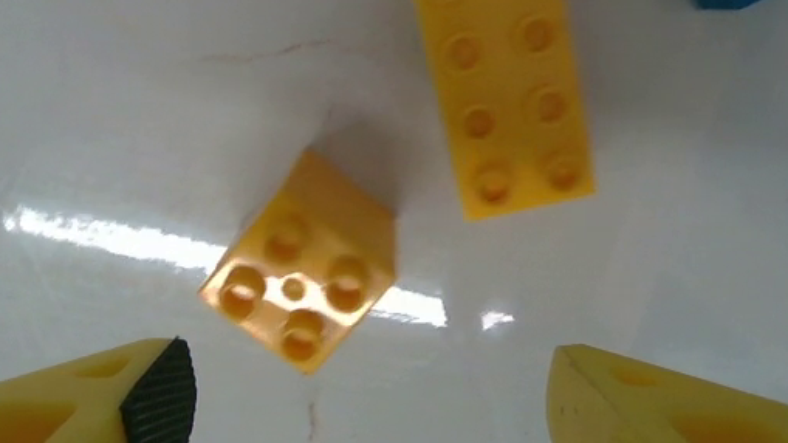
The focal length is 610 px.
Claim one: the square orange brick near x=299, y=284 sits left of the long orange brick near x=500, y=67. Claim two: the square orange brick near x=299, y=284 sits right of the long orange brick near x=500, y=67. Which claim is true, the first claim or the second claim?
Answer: The first claim
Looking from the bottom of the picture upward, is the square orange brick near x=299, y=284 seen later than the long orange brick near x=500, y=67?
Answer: No
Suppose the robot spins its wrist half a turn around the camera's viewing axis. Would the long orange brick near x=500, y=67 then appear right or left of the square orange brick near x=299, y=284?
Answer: Left
